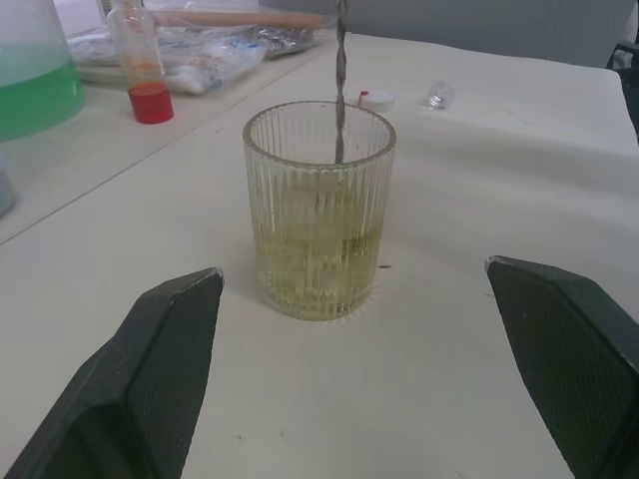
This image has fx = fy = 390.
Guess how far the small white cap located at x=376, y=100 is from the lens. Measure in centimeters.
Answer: 41.3
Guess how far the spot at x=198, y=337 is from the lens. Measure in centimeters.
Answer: 8.2
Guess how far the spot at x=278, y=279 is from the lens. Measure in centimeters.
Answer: 19.7
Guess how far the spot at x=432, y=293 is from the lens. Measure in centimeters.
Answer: 21.5
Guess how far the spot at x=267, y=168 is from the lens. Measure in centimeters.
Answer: 16.1
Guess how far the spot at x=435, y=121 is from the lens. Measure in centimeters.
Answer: 39.4
